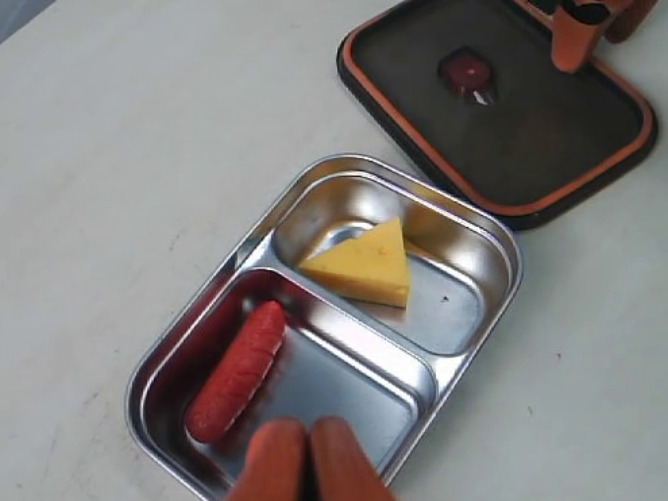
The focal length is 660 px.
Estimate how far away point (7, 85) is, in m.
0.580
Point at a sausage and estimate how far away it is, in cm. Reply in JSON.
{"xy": [244, 363], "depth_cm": 40.0}
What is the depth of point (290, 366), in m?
0.425
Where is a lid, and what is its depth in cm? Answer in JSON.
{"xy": [521, 135], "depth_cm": 47.7}
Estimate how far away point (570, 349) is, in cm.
40.7
